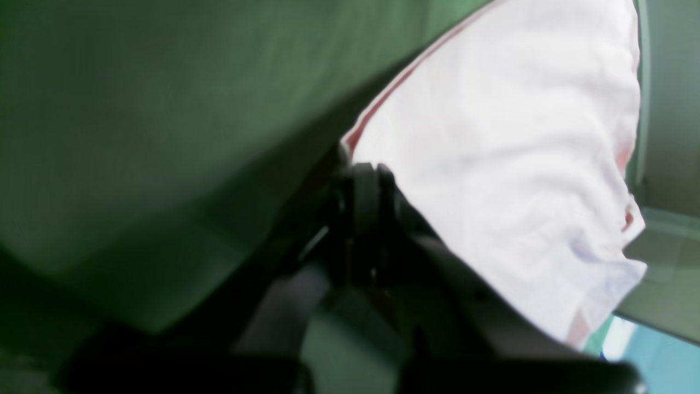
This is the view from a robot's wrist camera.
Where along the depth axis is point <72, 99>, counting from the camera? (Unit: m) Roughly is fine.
0.10
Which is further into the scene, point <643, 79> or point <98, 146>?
point <643, 79>
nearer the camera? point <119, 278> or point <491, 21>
point <119, 278>
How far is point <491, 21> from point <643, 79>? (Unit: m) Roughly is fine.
0.54
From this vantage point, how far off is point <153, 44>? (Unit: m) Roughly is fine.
0.11
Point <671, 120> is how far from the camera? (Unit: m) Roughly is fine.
0.58
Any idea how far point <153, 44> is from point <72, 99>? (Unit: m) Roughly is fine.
0.03
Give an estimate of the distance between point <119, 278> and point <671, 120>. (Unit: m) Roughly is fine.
0.88
